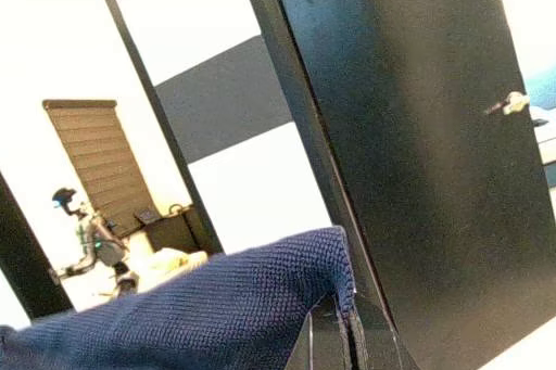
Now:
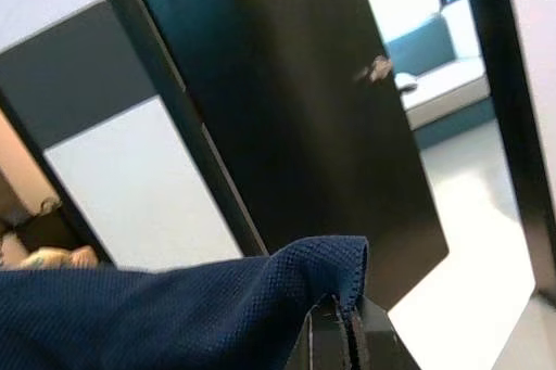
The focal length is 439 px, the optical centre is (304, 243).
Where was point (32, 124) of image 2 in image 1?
[183, 141]
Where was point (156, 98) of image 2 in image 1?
[292, 123]
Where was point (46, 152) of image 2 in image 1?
[189, 165]
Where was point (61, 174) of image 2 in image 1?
[197, 184]
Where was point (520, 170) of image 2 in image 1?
out of view
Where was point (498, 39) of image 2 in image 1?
out of view
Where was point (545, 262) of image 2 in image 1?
out of view
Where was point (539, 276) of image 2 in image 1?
out of view
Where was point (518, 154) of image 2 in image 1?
out of view
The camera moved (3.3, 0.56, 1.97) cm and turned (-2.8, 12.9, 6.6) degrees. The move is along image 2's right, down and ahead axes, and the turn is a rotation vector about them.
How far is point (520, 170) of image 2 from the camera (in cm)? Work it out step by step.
Same point in image 1: out of view, so can't triangulate
Depth ≈ 111.0 cm
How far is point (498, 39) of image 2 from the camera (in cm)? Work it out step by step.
Same point in image 1: out of view, so can't triangulate
Depth ≈ 99.0 cm
